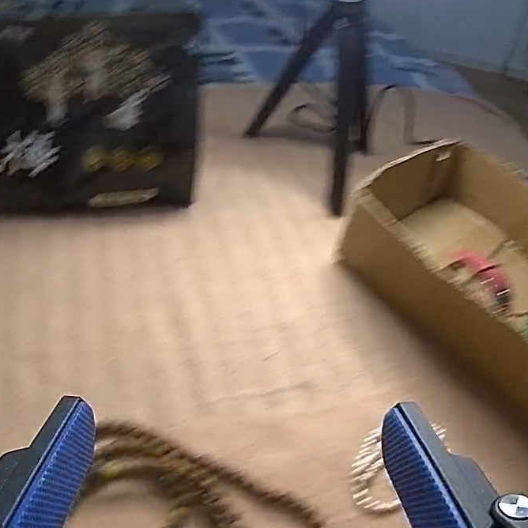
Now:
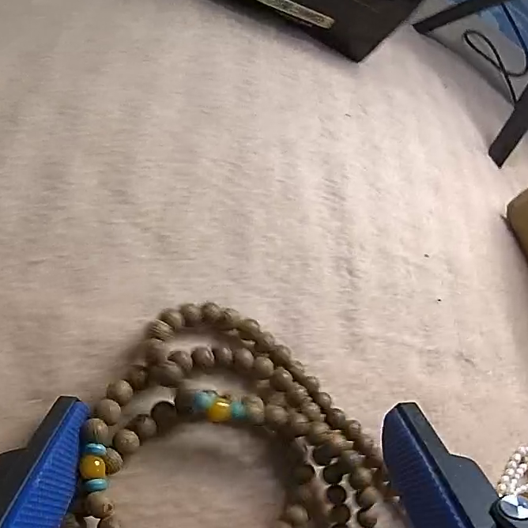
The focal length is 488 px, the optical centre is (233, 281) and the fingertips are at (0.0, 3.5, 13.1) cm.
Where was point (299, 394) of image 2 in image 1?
[164, 451]
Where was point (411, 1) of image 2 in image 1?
[193, 150]
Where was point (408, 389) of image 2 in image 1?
[250, 423]
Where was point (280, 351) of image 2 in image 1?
[152, 430]
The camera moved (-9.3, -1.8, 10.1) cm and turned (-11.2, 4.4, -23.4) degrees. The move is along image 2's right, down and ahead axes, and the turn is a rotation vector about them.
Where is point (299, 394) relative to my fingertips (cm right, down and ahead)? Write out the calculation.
In image 1: (164, 451)
Lens distortion: small
Without the rotation = (164, 451) rotated by (11.2, -4.4, 23.4) degrees = (88, 307)
Parallax in x = 88 - 299 = -211 px
Pixels from centre = 88 - 233 = -145 px
Depth = (focal length × move right - pixels from centre × move ahead) / parallax = (488 × (-9.3) - (-145) × 10.1) / (-211) = (-4538.4 - (-1464.5)) / (-211) = -3073.9 / (-211) = 14.6 cm
Right of the camera = (x - centre x) × depth / focal length = (299 - 233) × 14.6 / 488 = 2.0 cm
Down from the camera = (y - centre y) × depth / focal length = (394 - 281) × 14.6 / 488 = 3.4 cm
From the fingertips = (right, down, depth) - fingertips = (2.0, 3.4, 14.6) - (0.0, 3.5, 13.1) = (2.0, -0.1, 1.5) cm
Would closing now pinch that exact spot? maybe
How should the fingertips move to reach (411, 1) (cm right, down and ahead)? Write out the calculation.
In image 1: (193, 150)
Lens distortion: too large to triangulate
Estimated depth ≈ 21.2 cm
Right of the camera ≈ 9.3 cm
Down from the camera ≈ -14.6 cm
From the fingertips = (right, down, depth) - fingertips = (9.3, -14.6, 21.2) - (0.0, 3.5, 13.1) = (9.3, -18.1, 8.1) cm
Would closing now pinch that exact spot? no
